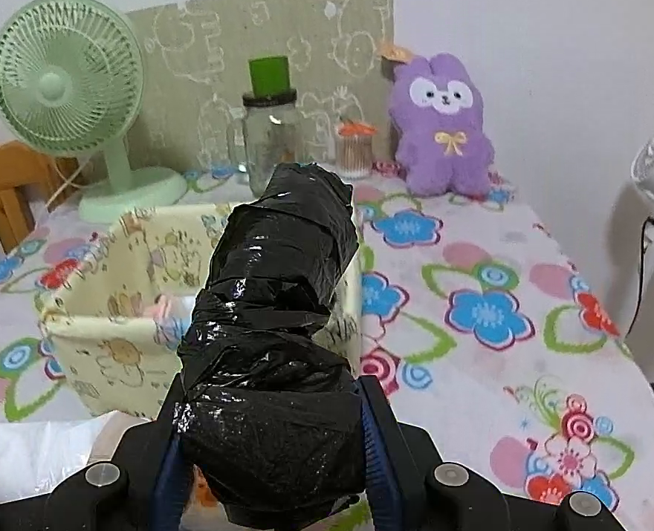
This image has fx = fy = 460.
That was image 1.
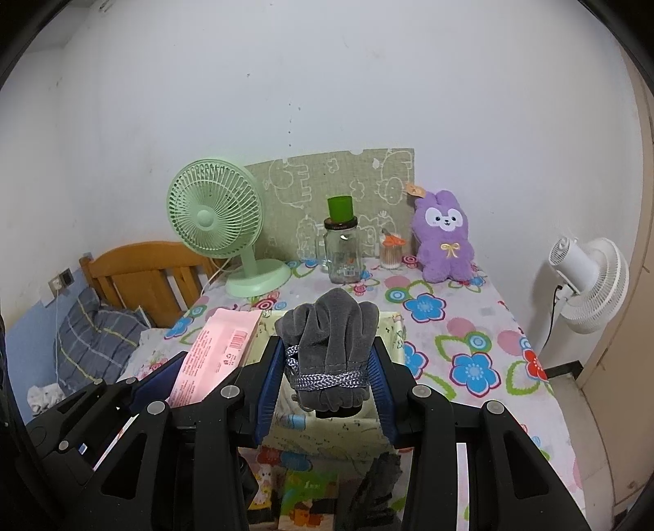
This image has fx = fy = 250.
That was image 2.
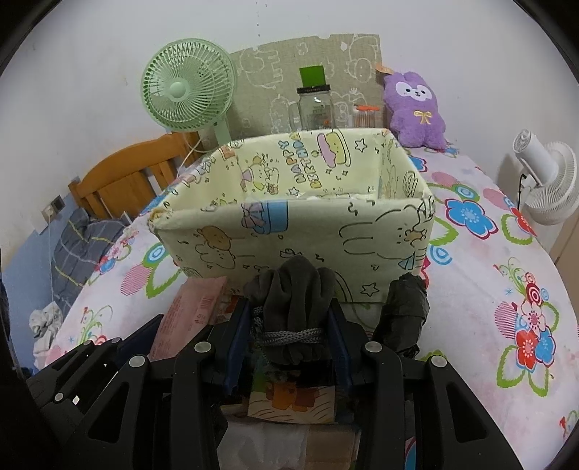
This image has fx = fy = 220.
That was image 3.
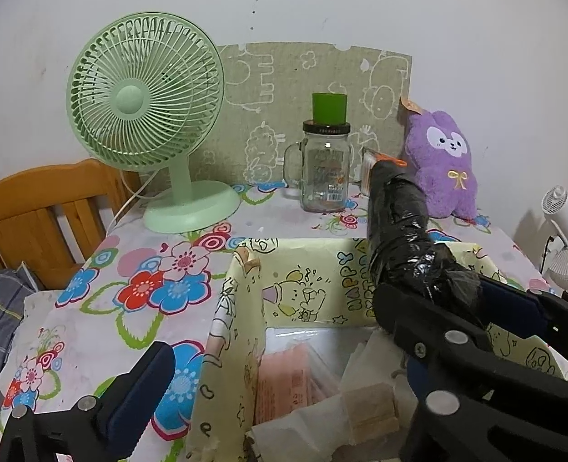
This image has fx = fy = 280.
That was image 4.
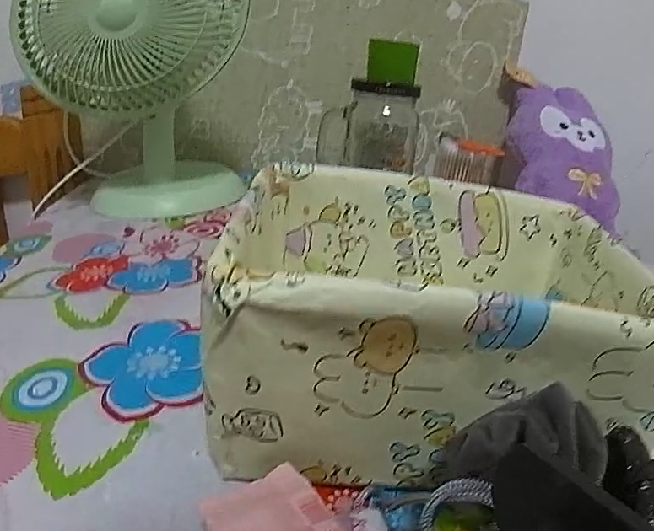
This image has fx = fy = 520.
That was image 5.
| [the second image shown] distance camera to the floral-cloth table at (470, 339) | 0.36 meters |
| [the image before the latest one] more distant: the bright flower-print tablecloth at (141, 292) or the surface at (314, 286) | The bright flower-print tablecloth at (141, 292) |
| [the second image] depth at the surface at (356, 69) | 0.44 meters |
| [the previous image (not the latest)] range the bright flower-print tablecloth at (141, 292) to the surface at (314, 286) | 0.21 meters |
